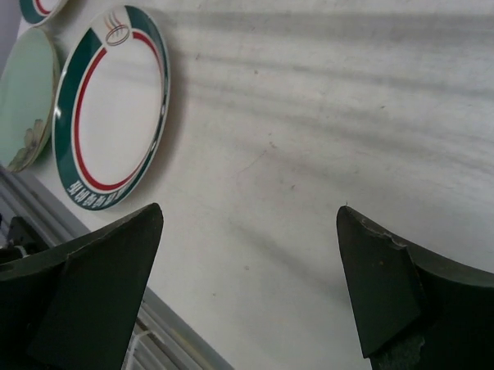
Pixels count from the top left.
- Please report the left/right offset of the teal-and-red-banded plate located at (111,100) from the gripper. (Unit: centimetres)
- That's 15.2 centimetres to the left.
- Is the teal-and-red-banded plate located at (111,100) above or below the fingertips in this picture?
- In the picture, the teal-and-red-banded plate located at (111,100) is above the fingertips.
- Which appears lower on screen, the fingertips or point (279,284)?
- Point (279,284) is lower in the camera image.
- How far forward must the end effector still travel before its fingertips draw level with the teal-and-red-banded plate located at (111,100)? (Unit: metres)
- 0.190 metres ahead.
